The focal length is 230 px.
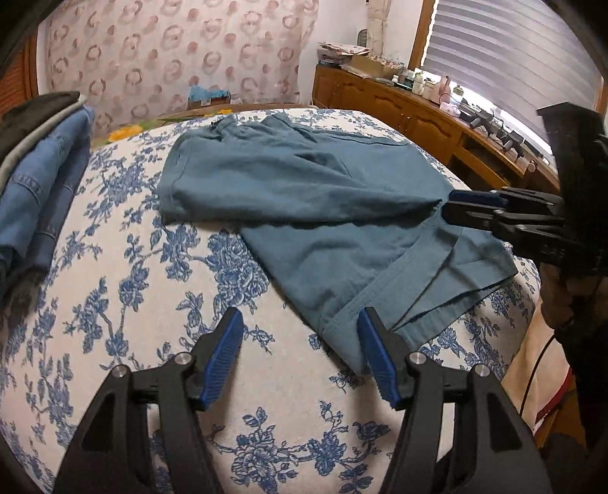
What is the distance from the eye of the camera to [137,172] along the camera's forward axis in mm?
202

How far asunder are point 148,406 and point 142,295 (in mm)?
71

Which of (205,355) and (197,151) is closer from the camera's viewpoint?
(205,355)

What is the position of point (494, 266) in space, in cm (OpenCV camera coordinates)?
(19.5, 1.5, 17.7)

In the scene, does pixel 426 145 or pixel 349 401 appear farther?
pixel 426 145

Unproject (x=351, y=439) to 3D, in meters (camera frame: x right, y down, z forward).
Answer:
(0.026, 0.097, 0.091)

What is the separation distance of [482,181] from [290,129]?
1268 millimetres

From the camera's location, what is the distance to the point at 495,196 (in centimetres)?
15.1

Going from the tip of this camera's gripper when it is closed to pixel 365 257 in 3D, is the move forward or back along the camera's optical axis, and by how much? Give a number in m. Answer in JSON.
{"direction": "forward", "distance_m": 0.023}

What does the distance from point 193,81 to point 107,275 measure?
200.4cm

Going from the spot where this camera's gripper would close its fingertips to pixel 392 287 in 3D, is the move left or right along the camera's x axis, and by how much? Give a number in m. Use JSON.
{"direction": "right", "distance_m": 0.057}

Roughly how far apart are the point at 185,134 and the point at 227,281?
18.9 cm

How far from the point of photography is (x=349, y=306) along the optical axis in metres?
0.128

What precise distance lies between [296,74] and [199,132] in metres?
2.040

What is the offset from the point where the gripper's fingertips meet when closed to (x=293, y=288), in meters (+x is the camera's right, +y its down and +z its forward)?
(-0.005, -0.013, 0.009)

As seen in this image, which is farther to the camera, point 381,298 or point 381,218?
point 381,218

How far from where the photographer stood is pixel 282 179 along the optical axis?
193 mm

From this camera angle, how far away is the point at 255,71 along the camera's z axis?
1.512 metres

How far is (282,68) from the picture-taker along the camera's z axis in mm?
1563

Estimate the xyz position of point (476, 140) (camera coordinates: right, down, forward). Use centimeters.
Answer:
(90.9, -58.4, 85.8)

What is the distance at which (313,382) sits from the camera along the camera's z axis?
0.110 meters

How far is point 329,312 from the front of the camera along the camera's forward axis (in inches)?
5.06

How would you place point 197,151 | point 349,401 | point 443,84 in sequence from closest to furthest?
point 349,401 → point 197,151 → point 443,84

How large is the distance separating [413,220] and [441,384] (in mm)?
154

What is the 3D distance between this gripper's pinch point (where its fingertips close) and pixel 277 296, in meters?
0.019

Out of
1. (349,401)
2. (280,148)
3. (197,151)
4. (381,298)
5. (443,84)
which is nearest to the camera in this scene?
(349,401)

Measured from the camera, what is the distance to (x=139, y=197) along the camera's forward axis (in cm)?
17.9
